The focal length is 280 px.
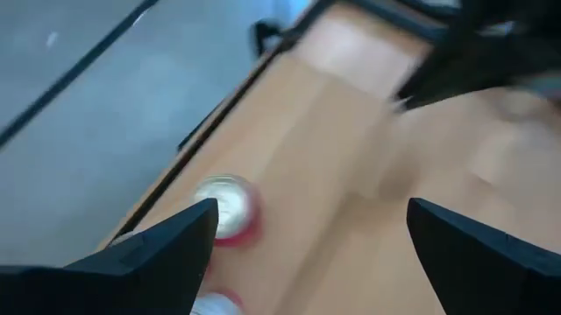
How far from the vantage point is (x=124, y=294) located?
55 mm

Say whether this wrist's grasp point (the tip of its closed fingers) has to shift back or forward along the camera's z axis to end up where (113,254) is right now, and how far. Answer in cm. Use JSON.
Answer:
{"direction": "back", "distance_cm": 4.6}

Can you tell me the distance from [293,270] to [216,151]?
0.184 metres

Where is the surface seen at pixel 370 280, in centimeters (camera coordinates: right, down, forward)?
(11.5, 15.9, 37.3)

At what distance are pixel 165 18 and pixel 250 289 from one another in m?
1.729

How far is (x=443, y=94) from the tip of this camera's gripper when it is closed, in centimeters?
15.0

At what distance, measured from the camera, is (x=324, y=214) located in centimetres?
35.9

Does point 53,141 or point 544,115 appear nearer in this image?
point 544,115

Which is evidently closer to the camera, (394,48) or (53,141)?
(394,48)

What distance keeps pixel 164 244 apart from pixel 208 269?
29.6cm

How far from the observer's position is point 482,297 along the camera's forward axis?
70 millimetres

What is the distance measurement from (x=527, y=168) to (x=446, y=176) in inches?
4.94

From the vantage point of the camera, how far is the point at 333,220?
400mm

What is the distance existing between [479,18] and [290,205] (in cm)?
26.3

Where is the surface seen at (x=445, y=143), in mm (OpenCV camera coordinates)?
(254, -26, 440)

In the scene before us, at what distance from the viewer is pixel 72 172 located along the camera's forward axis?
131.8 cm

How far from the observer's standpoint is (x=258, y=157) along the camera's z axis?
386mm

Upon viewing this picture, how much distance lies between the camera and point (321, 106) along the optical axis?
41.3 cm

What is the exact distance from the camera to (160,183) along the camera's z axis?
395 mm

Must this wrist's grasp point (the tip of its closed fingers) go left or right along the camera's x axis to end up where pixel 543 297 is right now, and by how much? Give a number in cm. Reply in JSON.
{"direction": "right", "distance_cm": 4.1}

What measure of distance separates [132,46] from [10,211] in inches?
38.81

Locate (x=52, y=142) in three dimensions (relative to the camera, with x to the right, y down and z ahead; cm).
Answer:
(-112.9, -8.9, 137.2)

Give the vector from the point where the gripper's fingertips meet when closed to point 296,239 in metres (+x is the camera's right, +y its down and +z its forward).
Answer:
(0.007, 0.078, 0.240)

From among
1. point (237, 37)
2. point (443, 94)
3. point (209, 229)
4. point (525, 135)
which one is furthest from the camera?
point (237, 37)

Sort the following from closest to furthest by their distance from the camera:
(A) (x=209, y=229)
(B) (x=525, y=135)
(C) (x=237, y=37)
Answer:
(A) (x=209, y=229) < (B) (x=525, y=135) < (C) (x=237, y=37)

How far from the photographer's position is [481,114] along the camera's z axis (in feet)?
1.501

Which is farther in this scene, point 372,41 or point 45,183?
point 45,183
